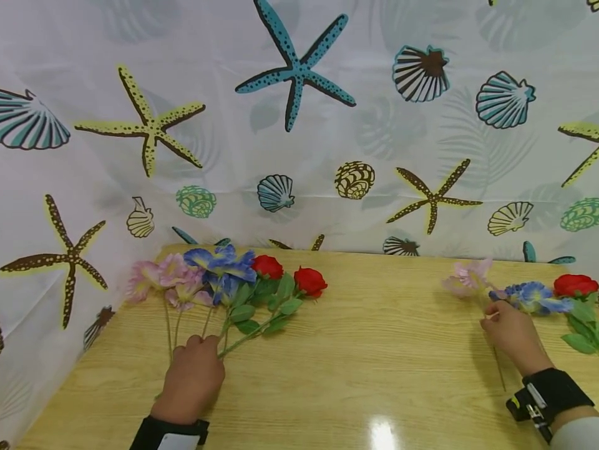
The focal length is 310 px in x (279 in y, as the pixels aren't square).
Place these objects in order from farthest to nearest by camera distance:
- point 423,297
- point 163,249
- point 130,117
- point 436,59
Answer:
point 163,249 > point 423,297 > point 130,117 > point 436,59

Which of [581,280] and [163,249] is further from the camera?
[163,249]

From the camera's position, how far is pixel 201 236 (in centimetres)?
80.6

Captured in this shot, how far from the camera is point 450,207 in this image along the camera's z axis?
2.122 ft

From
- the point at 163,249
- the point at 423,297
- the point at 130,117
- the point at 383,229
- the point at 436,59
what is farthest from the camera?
the point at 163,249

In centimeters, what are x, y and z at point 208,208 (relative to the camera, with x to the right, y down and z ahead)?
(-20.3, -4.2, 72.9)

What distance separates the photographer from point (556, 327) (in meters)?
0.571

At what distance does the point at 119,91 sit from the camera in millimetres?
537

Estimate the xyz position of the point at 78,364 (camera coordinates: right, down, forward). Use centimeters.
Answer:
(-38.3, 27.1, 59.0)

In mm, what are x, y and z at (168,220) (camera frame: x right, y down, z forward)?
(-309, -10, 777)

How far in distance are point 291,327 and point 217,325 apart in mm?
141

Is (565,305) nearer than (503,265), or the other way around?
(565,305)

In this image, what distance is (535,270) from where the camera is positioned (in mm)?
702

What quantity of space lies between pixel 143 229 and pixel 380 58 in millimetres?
598

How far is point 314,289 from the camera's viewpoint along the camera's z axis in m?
0.638

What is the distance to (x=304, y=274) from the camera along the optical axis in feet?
2.115

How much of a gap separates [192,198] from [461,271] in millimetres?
576

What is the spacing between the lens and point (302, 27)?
1.525ft

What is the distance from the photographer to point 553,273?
0.686m

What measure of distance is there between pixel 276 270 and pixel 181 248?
286mm

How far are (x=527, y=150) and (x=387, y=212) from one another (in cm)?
29.3

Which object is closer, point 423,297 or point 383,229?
point 423,297

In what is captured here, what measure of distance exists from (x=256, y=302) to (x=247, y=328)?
6.9cm
